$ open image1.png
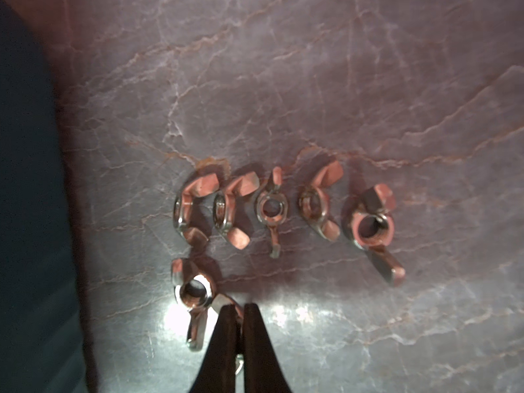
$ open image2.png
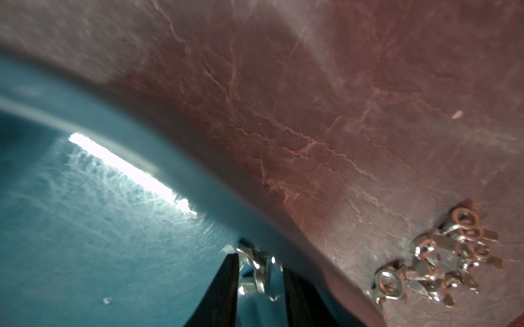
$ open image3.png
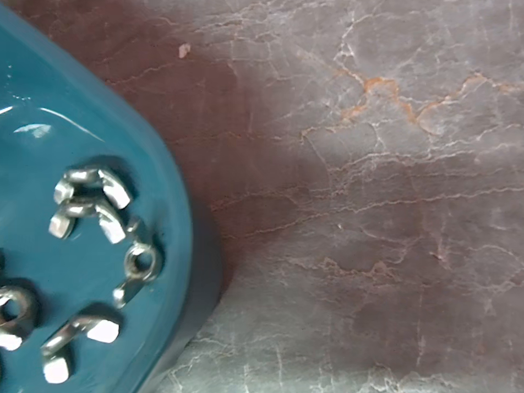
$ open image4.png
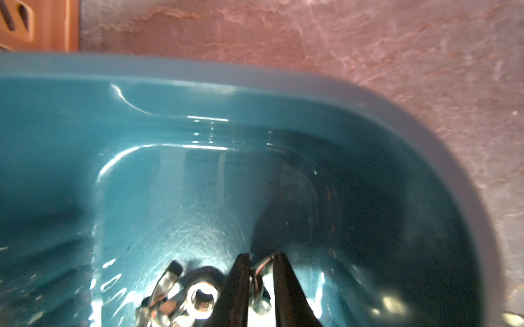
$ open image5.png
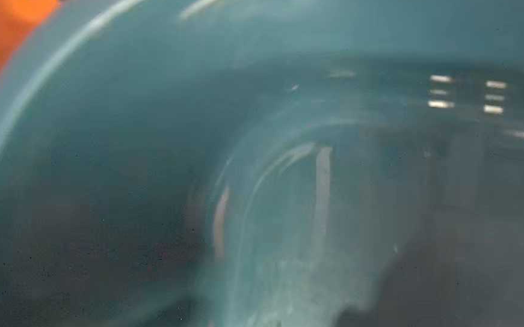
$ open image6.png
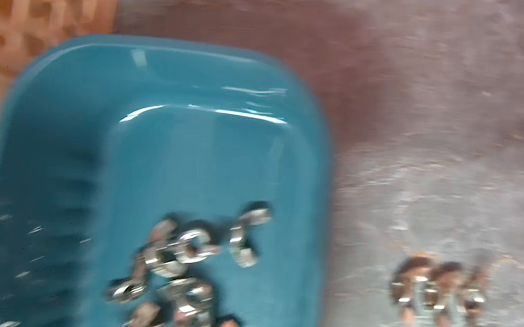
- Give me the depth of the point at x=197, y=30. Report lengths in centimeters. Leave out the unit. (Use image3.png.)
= 20.3
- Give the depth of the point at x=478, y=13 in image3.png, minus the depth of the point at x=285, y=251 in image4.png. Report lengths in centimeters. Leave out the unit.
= 6.8
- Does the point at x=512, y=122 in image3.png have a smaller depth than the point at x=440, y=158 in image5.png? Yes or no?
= no
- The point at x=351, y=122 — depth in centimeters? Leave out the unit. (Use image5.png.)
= 10.2
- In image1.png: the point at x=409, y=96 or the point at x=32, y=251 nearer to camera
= point at x=32, y=251
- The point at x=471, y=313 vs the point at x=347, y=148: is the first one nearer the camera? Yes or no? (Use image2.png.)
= no
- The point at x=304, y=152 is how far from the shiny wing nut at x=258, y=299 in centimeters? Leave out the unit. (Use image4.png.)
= 7.9
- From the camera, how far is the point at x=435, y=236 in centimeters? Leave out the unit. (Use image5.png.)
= 9.8
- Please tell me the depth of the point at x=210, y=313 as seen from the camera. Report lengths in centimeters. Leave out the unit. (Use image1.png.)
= 10.7
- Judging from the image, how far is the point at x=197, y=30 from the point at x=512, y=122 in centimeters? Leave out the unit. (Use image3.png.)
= 15.8
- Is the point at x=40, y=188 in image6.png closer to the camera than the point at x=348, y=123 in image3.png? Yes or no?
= no
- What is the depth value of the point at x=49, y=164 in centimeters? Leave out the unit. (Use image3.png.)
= 20.0
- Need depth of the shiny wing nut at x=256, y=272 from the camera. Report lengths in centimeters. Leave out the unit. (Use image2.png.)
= 11.7
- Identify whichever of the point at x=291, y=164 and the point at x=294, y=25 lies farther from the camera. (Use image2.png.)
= point at x=291, y=164
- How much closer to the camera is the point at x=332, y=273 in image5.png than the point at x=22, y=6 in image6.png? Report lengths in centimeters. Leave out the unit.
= 9.8
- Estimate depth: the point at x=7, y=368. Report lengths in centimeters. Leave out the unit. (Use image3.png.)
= 18.6
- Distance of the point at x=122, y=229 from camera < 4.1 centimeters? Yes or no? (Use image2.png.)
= no
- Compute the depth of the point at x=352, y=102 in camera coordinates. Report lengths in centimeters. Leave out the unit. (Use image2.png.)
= 10.6
